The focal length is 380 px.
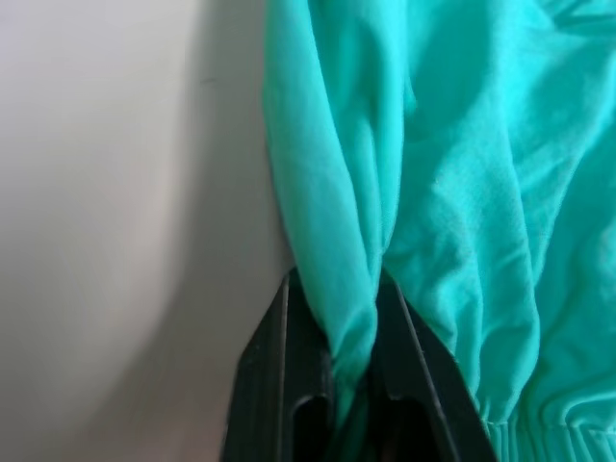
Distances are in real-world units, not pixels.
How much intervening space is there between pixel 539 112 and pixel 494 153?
0.028 meters

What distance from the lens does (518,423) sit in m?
0.099

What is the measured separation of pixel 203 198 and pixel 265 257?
0.020 m

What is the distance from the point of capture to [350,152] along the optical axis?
3.18 inches

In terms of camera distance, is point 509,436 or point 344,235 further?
point 509,436

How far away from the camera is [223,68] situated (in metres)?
0.099

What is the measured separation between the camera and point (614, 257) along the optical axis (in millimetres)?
103

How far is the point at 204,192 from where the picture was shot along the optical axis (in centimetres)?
9.0

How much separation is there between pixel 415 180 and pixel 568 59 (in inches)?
2.75

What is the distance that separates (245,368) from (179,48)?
8.3 centimetres

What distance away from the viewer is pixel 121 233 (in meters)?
0.083

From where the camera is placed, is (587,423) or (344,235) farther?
(587,423)

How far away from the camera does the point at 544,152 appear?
104 mm

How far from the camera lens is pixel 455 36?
0.096 m

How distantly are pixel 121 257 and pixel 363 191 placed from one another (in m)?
0.054

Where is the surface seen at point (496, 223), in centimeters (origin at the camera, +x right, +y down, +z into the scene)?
(4.8, -0.1, 9.6)

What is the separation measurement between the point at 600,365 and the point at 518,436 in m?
0.031

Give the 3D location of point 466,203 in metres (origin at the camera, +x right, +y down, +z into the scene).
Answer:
(0.038, -0.006, 0.090)

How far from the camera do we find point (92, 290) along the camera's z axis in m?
0.078

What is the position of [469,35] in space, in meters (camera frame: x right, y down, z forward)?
(0.041, -0.050, 0.096)

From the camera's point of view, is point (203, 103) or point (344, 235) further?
point (203, 103)
